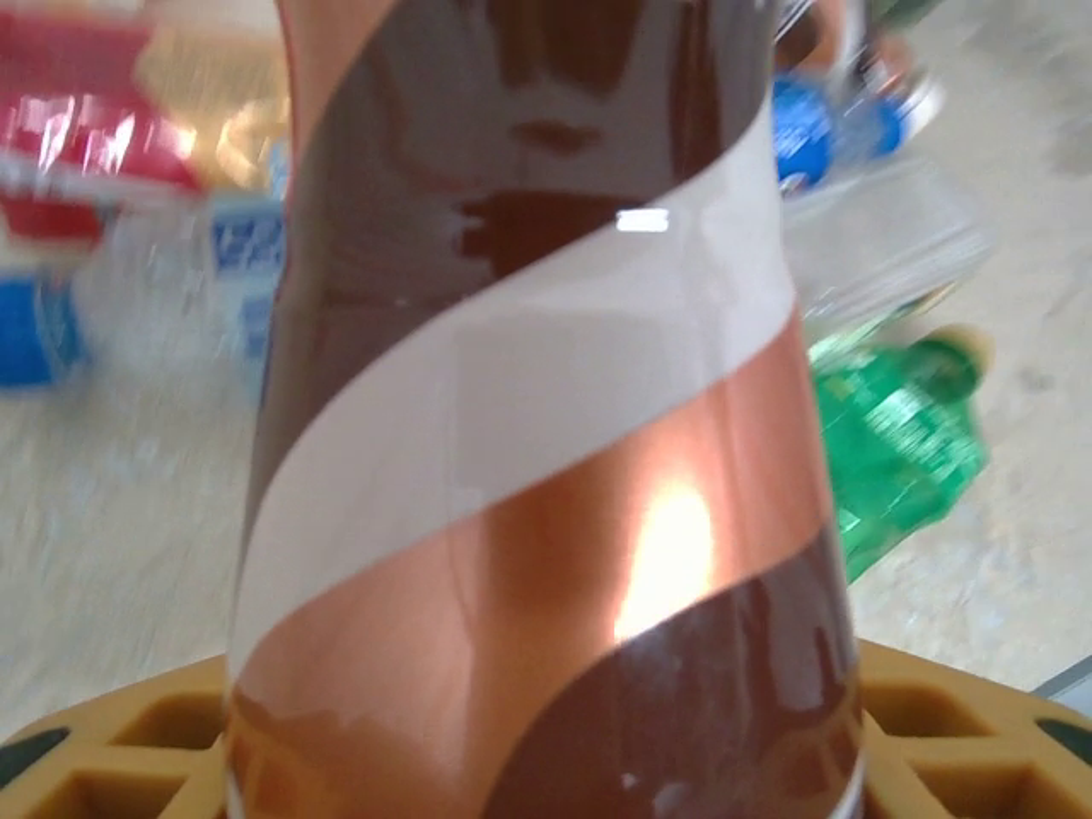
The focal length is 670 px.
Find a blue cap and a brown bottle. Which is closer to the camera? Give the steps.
Blue cap: at (43, 348), depth: about 17.4 cm
Brown bottle: at (543, 580), depth: about 5.2 cm
Depths: 5.2 < 17.4
Closer: brown bottle
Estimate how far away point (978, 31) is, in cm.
40.6
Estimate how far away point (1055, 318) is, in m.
0.352
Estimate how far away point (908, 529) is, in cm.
23.2
